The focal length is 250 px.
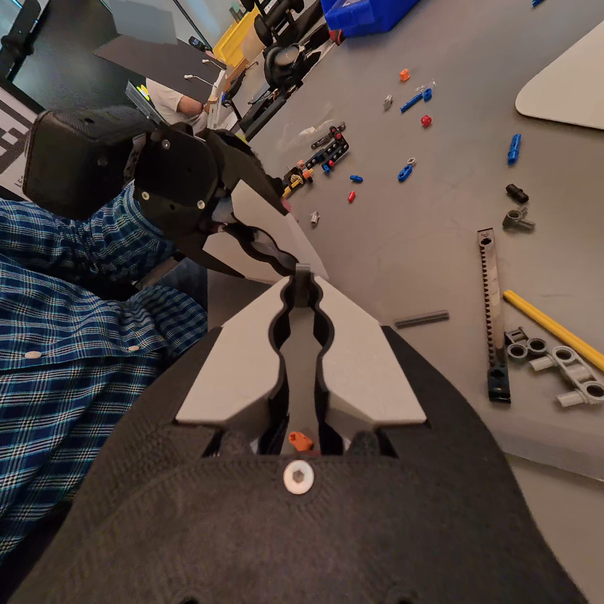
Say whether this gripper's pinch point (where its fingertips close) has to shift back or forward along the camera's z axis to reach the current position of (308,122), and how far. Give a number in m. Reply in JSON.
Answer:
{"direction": "forward", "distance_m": 0.289}

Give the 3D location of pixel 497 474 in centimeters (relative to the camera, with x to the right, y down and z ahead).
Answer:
(4.1, 3.7, 5.4)

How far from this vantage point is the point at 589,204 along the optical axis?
13.7 centimetres

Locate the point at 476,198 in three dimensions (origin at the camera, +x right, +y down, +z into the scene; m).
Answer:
(0.123, -0.073, 0.179)

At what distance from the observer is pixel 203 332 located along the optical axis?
421mm

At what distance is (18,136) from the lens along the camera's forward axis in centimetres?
58.5

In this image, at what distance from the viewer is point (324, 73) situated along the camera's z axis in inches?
20.35

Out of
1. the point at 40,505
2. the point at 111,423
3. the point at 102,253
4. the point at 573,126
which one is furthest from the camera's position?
the point at 102,253

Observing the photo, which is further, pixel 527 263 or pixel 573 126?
pixel 573 126

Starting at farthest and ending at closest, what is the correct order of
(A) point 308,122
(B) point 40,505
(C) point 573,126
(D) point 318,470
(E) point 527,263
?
(A) point 308,122
(B) point 40,505
(C) point 573,126
(E) point 527,263
(D) point 318,470

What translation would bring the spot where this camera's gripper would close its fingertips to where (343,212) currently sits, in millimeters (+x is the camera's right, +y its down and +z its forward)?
(42, -78, 111)

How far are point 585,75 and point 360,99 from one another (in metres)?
0.260

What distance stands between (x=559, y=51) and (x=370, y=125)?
166 millimetres

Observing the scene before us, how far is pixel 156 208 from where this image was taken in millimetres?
192

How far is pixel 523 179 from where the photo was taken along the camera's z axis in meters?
0.165

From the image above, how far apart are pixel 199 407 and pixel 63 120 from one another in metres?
0.132

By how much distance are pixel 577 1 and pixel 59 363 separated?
547 millimetres

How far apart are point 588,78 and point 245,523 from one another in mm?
299

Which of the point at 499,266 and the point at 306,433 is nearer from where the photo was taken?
the point at 499,266

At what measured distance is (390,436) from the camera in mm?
60

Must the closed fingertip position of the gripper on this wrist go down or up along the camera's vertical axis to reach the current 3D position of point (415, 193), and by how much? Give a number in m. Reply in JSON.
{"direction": "up", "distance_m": 0.078}

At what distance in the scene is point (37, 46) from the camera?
7.775ft

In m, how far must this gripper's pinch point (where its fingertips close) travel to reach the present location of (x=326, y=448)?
0.109

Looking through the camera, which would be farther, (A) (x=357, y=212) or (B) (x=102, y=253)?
(B) (x=102, y=253)

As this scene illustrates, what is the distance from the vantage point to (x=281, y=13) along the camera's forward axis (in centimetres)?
86.6

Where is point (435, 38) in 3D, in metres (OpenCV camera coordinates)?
(0.166, -0.327, 0.315)

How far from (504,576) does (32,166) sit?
188 millimetres
